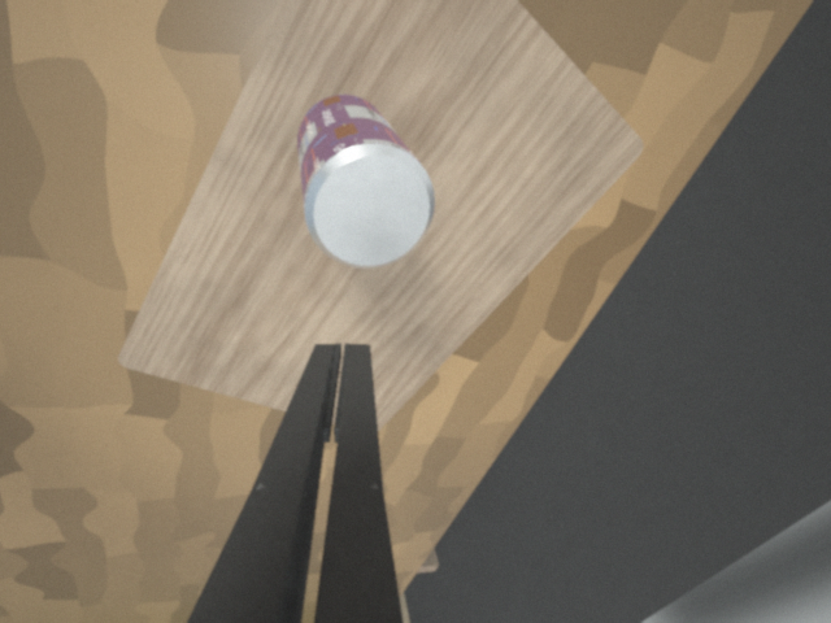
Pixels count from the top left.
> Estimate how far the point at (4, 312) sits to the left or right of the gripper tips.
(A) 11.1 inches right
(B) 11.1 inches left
(B) 11.1 inches left
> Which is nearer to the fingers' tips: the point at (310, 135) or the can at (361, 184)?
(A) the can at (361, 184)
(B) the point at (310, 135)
(A) the can at (361, 184)
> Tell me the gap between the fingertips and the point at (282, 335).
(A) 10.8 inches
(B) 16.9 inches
(A) 10.8 inches
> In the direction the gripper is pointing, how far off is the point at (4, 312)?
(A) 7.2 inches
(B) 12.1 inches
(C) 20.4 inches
(A) 7.2 inches
